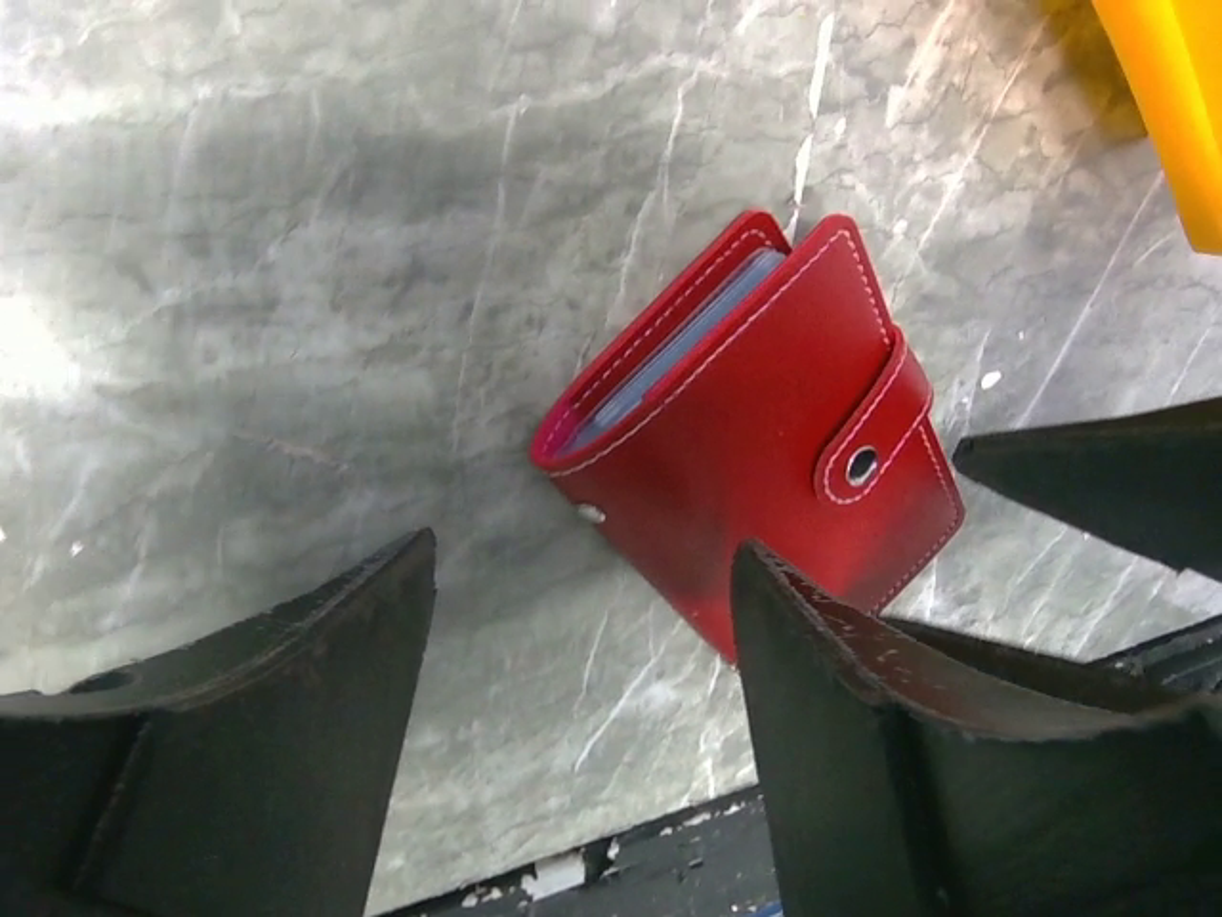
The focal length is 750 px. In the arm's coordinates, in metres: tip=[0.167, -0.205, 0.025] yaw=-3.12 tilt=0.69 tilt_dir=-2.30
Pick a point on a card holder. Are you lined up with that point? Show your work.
Card holder: pixel (766, 440)
Where the gripper would land if lowered vertically: (542, 516)
Gap right in the picture ≈ 0.042 m
Gap up in the picture ≈ 0.017 m
Picture right, in the arm's axes = (cos(yaw), sin(yaw)) = (cos(-3.12), sin(-3.12)) = (-1.000, -0.022)
Picture up, in the arm's axes = (-sin(yaw), cos(yaw)) = (0.022, -1.000)
Move = gap right × picture right + gap up × picture up = 0.042 × (-1.000, -0.022) + 0.017 × (0.022, -1.000) = (-0.042, -0.018) m
Goal = tip + move = (0.167, -0.205) + (-0.042, -0.018) = (0.125, -0.223) m
Distance to move = √((-0.042)² + (-0.018)²) = 0.046 m
Lined up (within 0.02 m)? 0.046 ≥ 0.02, so no
